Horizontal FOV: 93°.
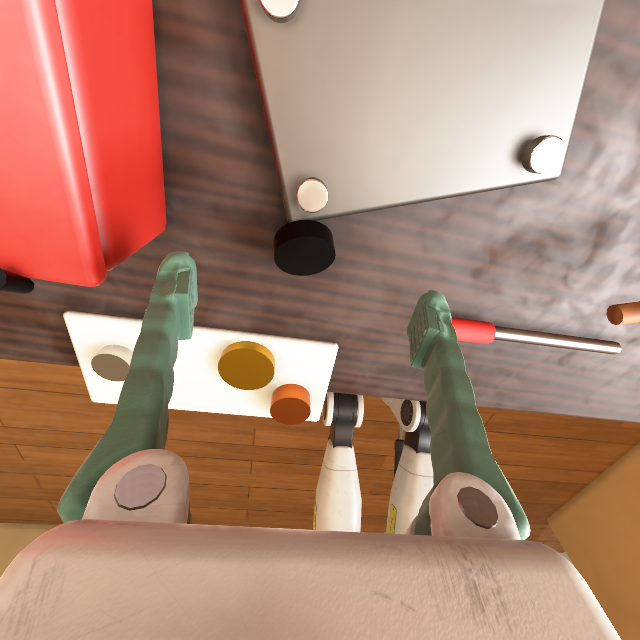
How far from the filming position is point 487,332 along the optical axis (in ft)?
0.943

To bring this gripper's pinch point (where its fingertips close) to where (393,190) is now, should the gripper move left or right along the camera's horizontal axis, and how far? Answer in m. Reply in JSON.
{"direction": "right", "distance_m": 0.058}

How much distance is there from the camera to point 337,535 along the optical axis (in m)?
0.054

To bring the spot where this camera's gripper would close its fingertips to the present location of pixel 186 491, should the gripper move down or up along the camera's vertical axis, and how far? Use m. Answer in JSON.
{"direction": "down", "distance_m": 0.050}

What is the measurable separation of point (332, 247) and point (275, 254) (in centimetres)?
4.3

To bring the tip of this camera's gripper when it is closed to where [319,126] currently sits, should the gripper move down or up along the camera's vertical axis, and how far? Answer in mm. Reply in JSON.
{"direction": "up", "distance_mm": 109}

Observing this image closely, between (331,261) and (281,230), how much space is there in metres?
0.047

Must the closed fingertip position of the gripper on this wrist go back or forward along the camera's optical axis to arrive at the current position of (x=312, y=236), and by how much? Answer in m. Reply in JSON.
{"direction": "forward", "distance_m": 0.038}

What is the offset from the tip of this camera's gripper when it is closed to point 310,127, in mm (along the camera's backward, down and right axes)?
(-15, -108, 0)

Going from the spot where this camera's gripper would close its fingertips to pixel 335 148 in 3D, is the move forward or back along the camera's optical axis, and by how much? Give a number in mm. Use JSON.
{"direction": "forward", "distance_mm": 22}

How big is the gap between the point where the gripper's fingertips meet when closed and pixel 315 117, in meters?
0.114

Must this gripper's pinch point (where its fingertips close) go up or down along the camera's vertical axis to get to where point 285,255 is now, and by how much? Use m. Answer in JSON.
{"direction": "up", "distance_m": 0.035}

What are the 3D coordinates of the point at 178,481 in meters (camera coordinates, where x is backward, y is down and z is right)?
(-0.064, 0.035, -0.030)

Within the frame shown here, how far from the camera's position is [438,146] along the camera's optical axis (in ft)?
0.653

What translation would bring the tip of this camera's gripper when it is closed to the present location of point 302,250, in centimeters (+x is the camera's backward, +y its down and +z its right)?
(-4.9, -3.8, -0.7)

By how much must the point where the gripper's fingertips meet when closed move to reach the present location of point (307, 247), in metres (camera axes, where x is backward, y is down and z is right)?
(-0.047, -0.040, -0.003)

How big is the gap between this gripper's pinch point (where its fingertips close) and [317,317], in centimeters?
12.0

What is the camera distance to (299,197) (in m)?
0.205

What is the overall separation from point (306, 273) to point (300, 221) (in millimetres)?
47

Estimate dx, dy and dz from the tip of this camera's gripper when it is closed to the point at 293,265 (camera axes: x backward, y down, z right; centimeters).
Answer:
(-6.5, -3.0, -1.5)
